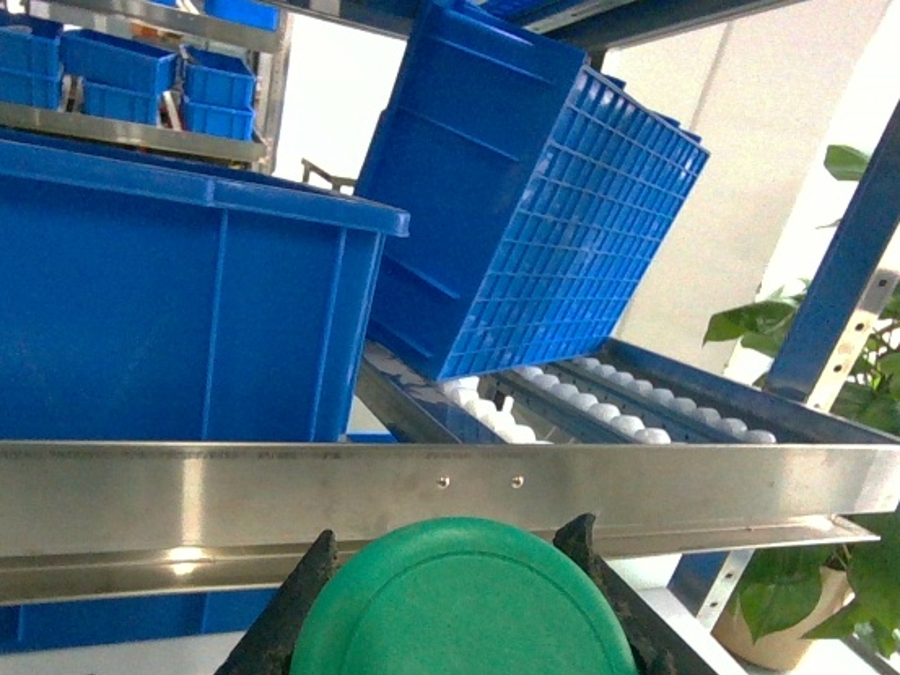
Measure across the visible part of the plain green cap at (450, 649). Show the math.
True size ~ 3.5 cm
Endpoints: (295, 649), (629, 649)
Size in the image = 629 - 295 = 334 px
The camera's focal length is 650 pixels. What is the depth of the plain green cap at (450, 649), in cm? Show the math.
Distance = focal length * true size / size in the image = 650 * 3.5 / 334 = 6.8 cm
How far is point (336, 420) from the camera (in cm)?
42.7
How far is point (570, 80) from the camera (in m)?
0.580
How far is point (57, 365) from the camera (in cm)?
34.5
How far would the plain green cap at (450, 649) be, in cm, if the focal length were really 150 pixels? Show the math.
Distance = focal length * true size / size in the image = 150 * 3.5 / 334 = 1.6 cm
